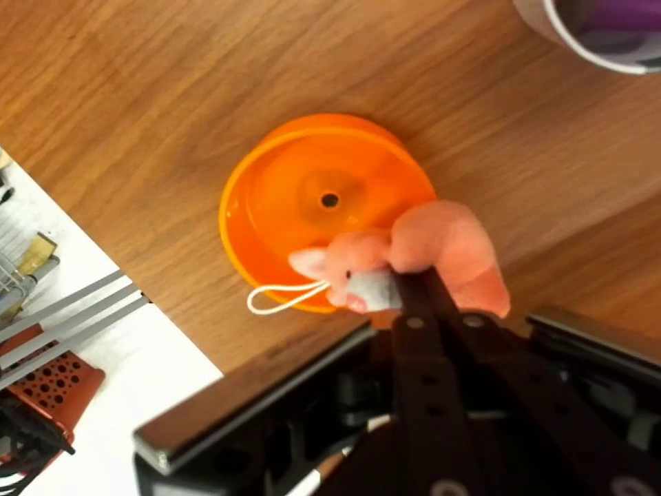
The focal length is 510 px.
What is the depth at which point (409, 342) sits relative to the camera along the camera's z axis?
0.114 meters

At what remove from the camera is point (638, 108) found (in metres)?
0.194

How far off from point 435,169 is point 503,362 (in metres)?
0.129

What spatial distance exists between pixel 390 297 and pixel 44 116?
18.4cm

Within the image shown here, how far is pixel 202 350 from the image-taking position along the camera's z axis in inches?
11.32

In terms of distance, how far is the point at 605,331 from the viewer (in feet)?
0.393

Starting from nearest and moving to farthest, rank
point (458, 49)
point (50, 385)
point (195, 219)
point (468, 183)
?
point (458, 49), point (468, 183), point (195, 219), point (50, 385)

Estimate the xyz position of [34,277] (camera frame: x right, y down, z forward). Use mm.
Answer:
(-667, 67, 1135)

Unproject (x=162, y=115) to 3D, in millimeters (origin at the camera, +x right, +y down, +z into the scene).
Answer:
(-75, -59, 225)

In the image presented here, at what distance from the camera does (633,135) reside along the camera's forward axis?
199 millimetres

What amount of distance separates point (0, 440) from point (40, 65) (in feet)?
4.425

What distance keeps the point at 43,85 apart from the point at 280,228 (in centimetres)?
12.4

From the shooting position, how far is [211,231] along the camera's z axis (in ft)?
0.818

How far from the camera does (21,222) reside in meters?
1.181

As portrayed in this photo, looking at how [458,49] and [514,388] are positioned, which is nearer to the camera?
[514,388]

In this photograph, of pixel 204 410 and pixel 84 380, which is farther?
pixel 84 380

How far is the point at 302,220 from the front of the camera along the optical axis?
23.0 cm

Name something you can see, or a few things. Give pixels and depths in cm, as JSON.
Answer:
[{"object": "orange bowl", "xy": [303, 155], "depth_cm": 21.2}, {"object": "red plush", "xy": [451, 242], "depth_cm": 16.6}]
